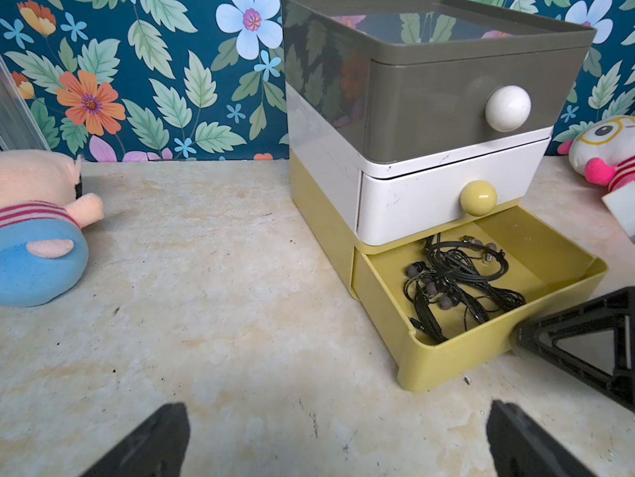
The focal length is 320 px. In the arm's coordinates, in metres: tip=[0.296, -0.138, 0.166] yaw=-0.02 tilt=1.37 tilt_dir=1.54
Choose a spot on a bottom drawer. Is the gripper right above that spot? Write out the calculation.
Bottom drawer: at (556, 273)
Spot straight below the gripper: below the image
Offset right in the image ≈ 0.216 m
Offset up in the image ≈ 0.183 m
Image right, in the arm's axes = (cos(yaw), sin(yaw)) = (cos(-0.02), sin(-0.02)) = (1.000, -0.020)
Image up, in the arm's axes = (-sin(yaw), cos(yaw)) = (0.020, 1.000)
Move = offset right * image right + offset up * image up = 0.216 * (1.000, -0.020) + 0.183 * (0.020, 1.000) = (0.220, 0.179) m
Target = tip + move = (0.296, -0.138) + (0.220, 0.179) = (0.516, 0.041) m
Length of the move = sqrt(0.220^2 + 0.179^2) = 0.284 m
Lined up (within 0.02 m)? 0.284 >= 0.02, so no
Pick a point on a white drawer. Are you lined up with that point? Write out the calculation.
White drawer: at (405, 205)
Spot straight below the gripper: below the image
Offset right in the image ≈ 0.051 m
Offset up in the image ≈ 0.171 m
Image right, in the arm's axes = (cos(yaw), sin(yaw)) = (cos(-0.02), sin(-0.02)) = (1.000, -0.020)
Image up, in the arm's axes = (-sin(yaw), cos(yaw)) = (0.020, 1.000)
Move = offset right * image right + offset up * image up = 0.051 * (1.000, -0.020) + 0.171 * (0.020, 1.000) = (0.054, 0.170) m
Target = tip + move = (0.296, -0.138) + (0.054, 0.170) = (0.350, 0.032) m
Length of the move = sqrt(0.054^2 + 0.170^2) = 0.178 m
Lined up (within 0.02 m)? 0.178 >= 0.02, so no
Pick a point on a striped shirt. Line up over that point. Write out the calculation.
Striped shirt: at (28, 211)
Spot straight below the gripper: below the image
Offset right in the image ≈ -0.274 m
Offset up in the image ≈ 0.190 m
Image right, in the arm's axes = (cos(yaw), sin(yaw)) = (cos(-0.02), sin(-0.02)) = (1.000, -0.020)
Image up, in the arm's axes = (-sin(yaw), cos(yaw)) = (0.020, 1.000)
Move = offset right * image right + offset up * image up = -0.274 * (1.000, -0.020) + 0.190 * (0.020, 1.000) = (-0.270, 0.195) m
Target = tip + move = (0.296, -0.138) + (-0.270, 0.195) = (0.026, 0.057) m
Length of the move = sqrt((-0.270)^2 + 0.195^2) = 0.333 m
Lined up before moving (within 0.02 m)? 0.333 >= 0.02, so no
